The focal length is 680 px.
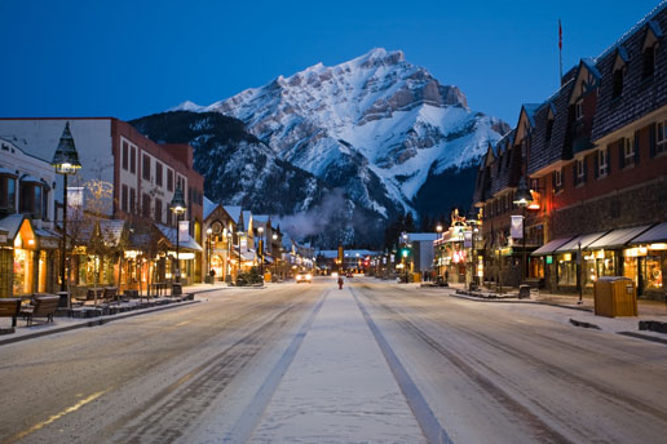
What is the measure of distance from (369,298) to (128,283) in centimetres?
1970

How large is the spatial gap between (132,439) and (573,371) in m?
7.95

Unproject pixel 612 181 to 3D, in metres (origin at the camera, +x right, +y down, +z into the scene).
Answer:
(15.61, -2.28, 37.97)

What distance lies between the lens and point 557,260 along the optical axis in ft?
156

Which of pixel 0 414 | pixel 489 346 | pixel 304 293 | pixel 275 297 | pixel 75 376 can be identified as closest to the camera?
pixel 0 414

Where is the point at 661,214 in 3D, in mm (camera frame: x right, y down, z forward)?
(15218, -330, 31446)

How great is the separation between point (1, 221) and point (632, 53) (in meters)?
32.4

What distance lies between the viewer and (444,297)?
147 feet

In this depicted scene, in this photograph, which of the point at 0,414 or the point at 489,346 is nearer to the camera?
the point at 0,414

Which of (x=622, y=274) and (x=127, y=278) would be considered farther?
(x=127, y=278)

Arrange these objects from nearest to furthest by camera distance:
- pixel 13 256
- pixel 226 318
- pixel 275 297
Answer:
pixel 226 318
pixel 13 256
pixel 275 297

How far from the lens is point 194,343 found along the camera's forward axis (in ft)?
54.1

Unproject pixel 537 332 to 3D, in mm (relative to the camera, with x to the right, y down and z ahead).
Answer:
(5931, 3219, 19764)

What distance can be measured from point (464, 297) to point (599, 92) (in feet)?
50.0

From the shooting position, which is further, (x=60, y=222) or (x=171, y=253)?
(x=171, y=253)

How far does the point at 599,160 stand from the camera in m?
40.3

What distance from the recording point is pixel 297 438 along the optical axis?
687 centimetres

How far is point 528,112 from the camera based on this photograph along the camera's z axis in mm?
56188

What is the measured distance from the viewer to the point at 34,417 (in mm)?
8115

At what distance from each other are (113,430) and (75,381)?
3888 millimetres

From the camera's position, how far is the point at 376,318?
25.2 m

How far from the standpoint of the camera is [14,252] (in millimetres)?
34066

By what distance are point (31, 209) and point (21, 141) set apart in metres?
15.0
